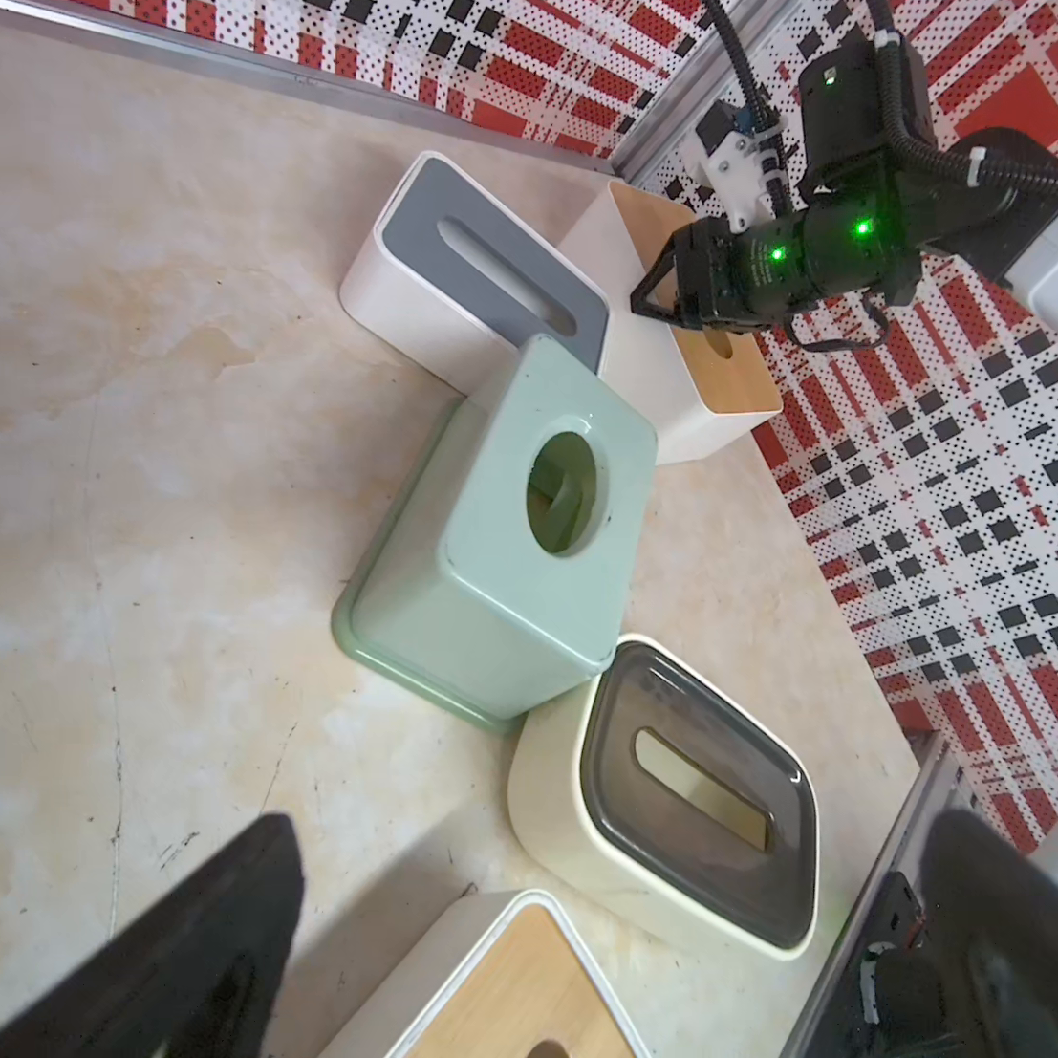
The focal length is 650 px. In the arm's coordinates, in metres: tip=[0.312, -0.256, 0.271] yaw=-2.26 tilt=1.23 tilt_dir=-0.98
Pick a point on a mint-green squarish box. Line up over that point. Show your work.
Mint-green squarish box: pixel (483, 603)
Where the gripper would land: (200, 954)
Offset right in the image ~ 0.054 m
Offset up in the image ~ 0.121 m
Image right, in the arm's axes = (cos(yaw), sin(yaw)) = (cos(-2.26), sin(-2.26)) = (-0.636, -0.772)
Image up, in the arm's axes = (-sin(yaw), cos(yaw)) = (0.772, -0.636)
Move = offset right * image right + offset up * image up = 0.054 * (-0.636, -0.772) + 0.121 * (0.772, -0.636) = (0.059, -0.119) m
New position = tip + move = (0.312, -0.256) + (0.059, -0.119) = (0.371, -0.375) m
Length of the move = sqrt(0.059**2 + (-0.119)**2) = 0.133 m
Lined up before moving (within 0.02 m)? 0.133 >= 0.02, so no
